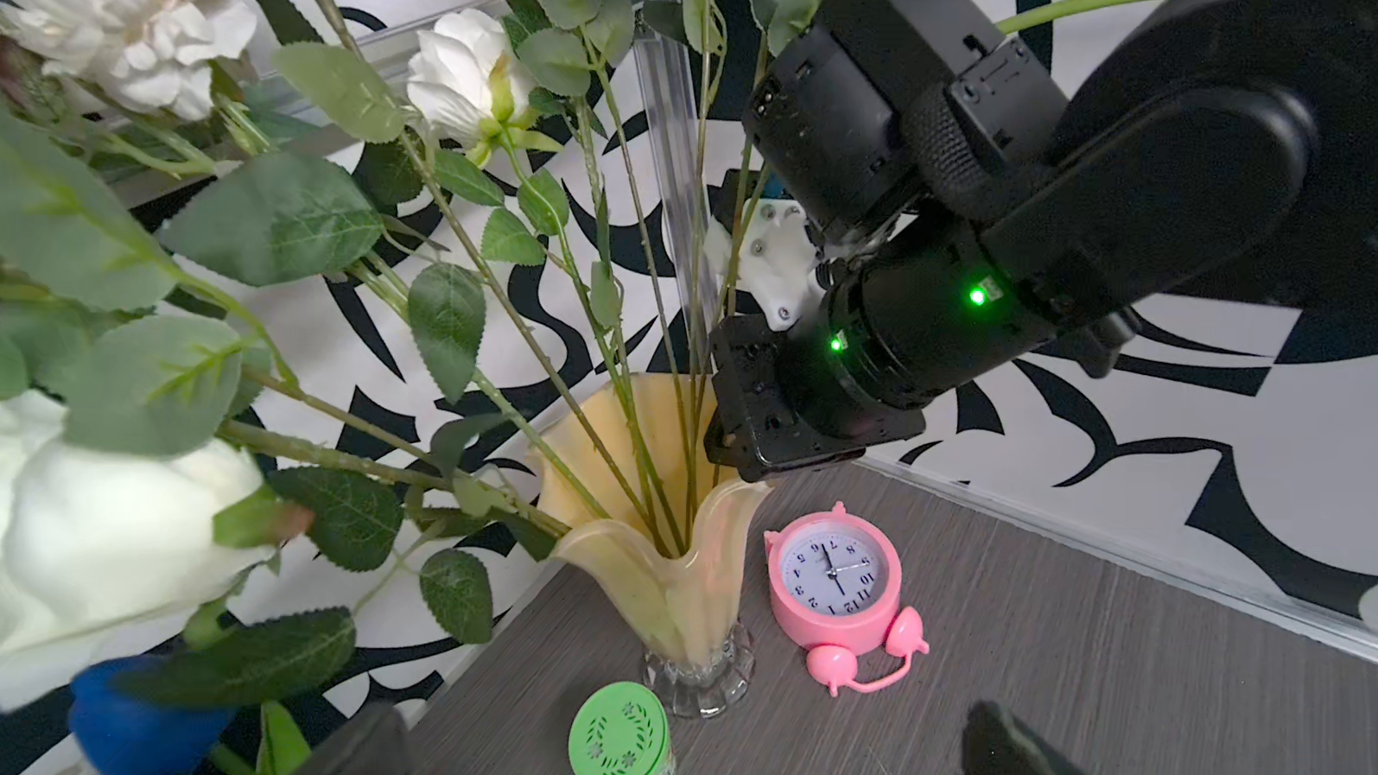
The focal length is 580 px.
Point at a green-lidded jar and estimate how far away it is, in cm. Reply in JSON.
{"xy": [624, 751], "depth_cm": 38.2}
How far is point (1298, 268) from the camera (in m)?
0.116
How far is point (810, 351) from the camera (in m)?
0.236
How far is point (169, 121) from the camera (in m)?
0.195
